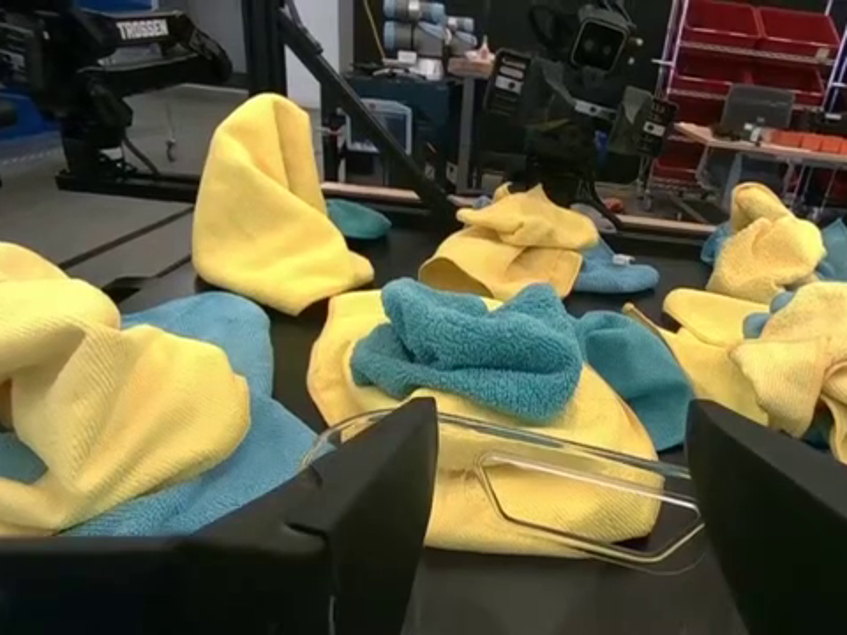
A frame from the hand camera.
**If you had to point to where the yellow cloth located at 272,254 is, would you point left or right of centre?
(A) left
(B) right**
(A) left

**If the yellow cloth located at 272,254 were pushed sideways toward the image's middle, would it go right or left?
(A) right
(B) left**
(A) right

